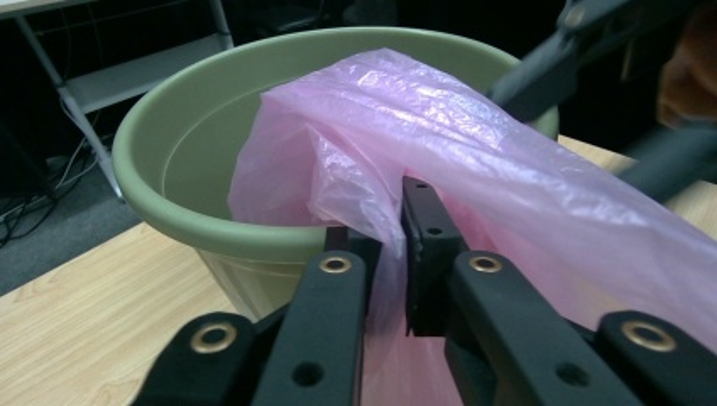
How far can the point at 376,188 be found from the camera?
103 millimetres

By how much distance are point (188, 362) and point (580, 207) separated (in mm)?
88

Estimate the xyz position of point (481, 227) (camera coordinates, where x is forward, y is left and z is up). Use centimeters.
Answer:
(10.3, -3.4, -0.7)

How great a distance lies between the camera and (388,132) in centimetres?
11.6

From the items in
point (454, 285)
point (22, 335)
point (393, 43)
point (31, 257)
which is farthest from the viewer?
point (31, 257)

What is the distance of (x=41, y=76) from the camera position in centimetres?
145.0

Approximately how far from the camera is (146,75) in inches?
66.33

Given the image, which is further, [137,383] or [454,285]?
[137,383]

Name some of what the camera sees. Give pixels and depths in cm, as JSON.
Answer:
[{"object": "bag", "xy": [474, 142], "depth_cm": 10.8}]

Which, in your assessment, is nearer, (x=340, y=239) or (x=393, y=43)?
(x=340, y=239)

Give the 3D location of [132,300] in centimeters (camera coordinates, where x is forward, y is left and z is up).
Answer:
(34.2, 21.2, -9.1)

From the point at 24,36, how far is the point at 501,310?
1.89 metres

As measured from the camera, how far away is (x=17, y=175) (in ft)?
4.27

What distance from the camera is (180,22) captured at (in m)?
1.75

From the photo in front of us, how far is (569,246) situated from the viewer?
0.09 m

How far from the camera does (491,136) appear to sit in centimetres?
11.1

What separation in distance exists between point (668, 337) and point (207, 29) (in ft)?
7.07

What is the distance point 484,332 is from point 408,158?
6.2 cm
